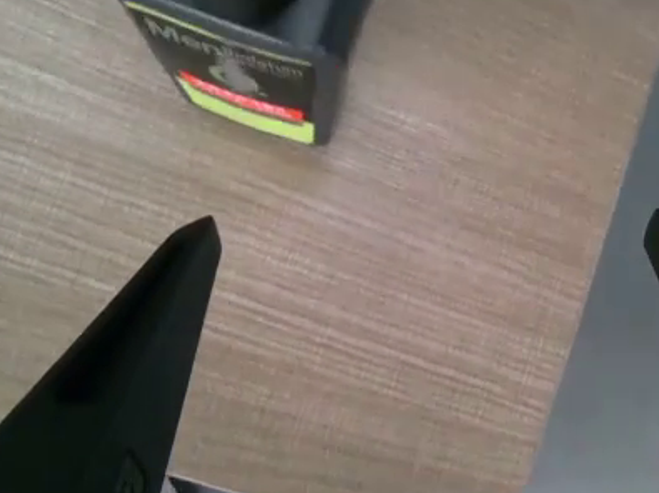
(1) If I'm looking through this camera, how far away is the dark bottle located at (x=247, y=45)?
A) 9.3 cm
B) 14.2 cm
Solution: B
(2) What's the depth of the spot at pixel (x=159, y=412) in this frame?
A) 15.9 cm
B) 9.2 cm
Solution: B
(3) Camera-wise, the spot at pixel (x=90, y=452) or the spot at pixel (x=571, y=185), which is closer?
A) the spot at pixel (x=90, y=452)
B) the spot at pixel (x=571, y=185)
Solution: A
(4) Q: distance between the spot at pixel (x=90, y=452) and the dark bottle located at (x=247, y=45)?
A) 17.4 cm
B) 10.6 cm
C) 47.0 cm
D) 28.6 cm
Solution: B
(5) What's the as-the-crow-flies distance from the spot at pixel (x=633, y=49) to the spot at pixel (x=159, y=412)?
A) 26.7 cm
B) 56.7 cm
Solution: A
(6) How far into the scene is the spot at pixel (x=551, y=59), counting from the camera?
A) 24.7 cm
B) 11.9 cm
Solution: A
(7) what's the real distance the spot at pixel (x=561, y=255) to the spot at pixel (x=571, y=185)
A) 0.5 cm
B) 1.0 cm
C) 1.8 cm
D) 3.3 cm
Solution: D
(8) Depth estimate for the spot at pixel (x=561, y=255), please.
A) 24.4 cm
B) 50.7 cm
Solution: A
